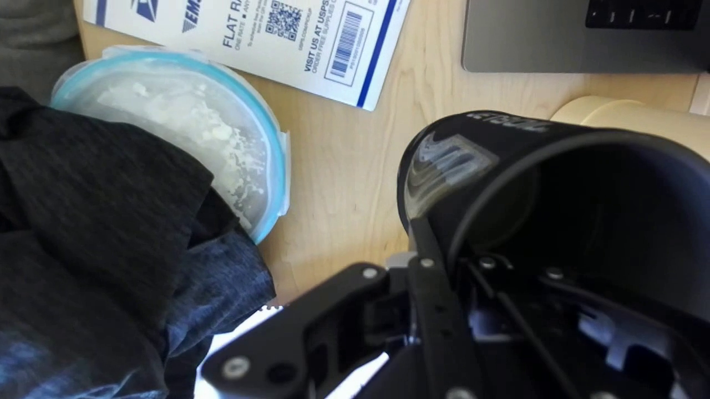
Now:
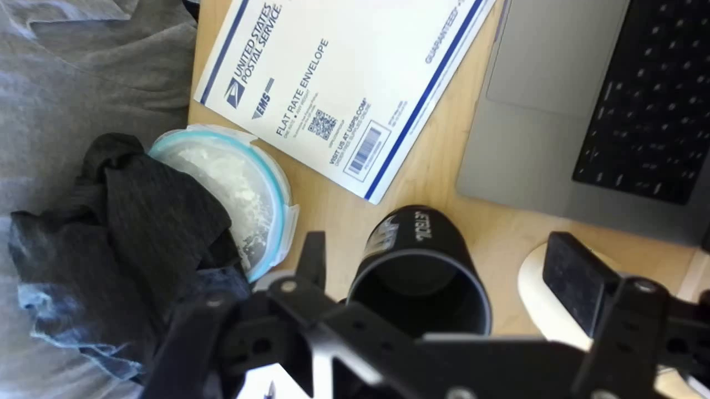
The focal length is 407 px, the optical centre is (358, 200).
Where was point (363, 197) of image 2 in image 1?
[355, 105]
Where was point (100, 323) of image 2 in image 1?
[82, 363]
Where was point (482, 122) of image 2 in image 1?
out of view
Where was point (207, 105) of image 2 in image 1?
[109, 26]
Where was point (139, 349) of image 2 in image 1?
[148, 374]
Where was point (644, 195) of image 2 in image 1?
[655, 28]
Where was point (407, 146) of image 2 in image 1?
[397, 26]
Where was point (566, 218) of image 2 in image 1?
[579, 74]
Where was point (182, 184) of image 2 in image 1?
[126, 137]
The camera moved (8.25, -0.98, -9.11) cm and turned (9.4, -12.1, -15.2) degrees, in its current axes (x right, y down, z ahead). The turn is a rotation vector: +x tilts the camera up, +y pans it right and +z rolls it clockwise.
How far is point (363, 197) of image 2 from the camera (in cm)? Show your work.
Match in image 1: (355, 105)
Lens distortion: small
With the camera's turn undone = (355, 105) rotated by (-9.4, 12.1, 15.2) degrees = (457, 185)
Parallax in x = 457 - 363 = 94 px
Pixels from centre = 457 - 358 = 99 px
Depth = (focal length × move right - pixels from centre × move ahead) / parallax = (407 × 8.25 - 99 × (-9.11)) / 94 = (3357.75 - (-901.89)) / 94 = 4259.64 / 94 = 45.3 cm
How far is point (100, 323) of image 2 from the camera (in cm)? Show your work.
Match in image 1: (82, 363)
Lens distortion: small
With the camera's turn undone = (82, 363) rotated by (-9.4, 12.1, 15.2) degrees = (142, 355)
Parallax in x = 142 - 100 = 42 px
Pixels from centre = 142 - 358 = -216 px
Depth = (focal length × move right - pixels from centre × move ahead) / parallax = (407 × 8.25 - (-216) × (-9.11)) / 42 = (3357.75 - 1967.76) / 42 = 1389.99 / 42 = 33.1 cm
